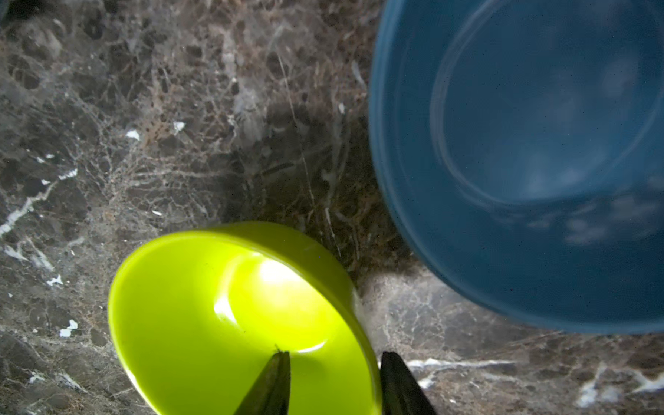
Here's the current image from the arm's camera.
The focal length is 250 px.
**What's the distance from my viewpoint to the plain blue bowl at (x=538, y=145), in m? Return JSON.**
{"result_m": 0.094}

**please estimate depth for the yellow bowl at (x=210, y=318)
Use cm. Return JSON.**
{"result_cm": 13.0}

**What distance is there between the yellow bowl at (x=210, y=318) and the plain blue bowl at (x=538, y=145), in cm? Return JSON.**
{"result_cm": 16.4}

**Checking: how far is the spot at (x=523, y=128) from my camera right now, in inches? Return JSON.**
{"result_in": 3.7}

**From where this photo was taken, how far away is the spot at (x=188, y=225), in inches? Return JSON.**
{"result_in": 5.6}

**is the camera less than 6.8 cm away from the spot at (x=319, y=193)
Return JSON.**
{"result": false}

